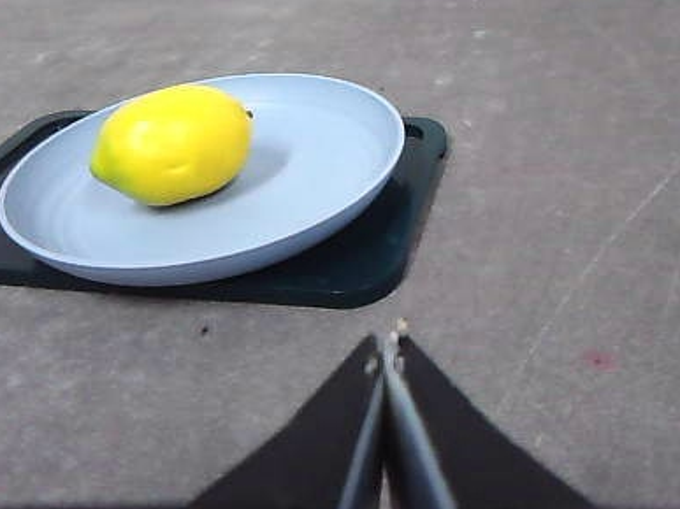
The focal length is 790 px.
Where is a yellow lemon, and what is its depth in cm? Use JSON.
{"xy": [171, 144], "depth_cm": 36.2}
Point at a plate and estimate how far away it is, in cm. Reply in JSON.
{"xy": [327, 136], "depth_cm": 43.5}
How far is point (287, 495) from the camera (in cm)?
8.1
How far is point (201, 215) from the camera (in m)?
0.386
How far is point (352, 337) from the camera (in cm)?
31.7
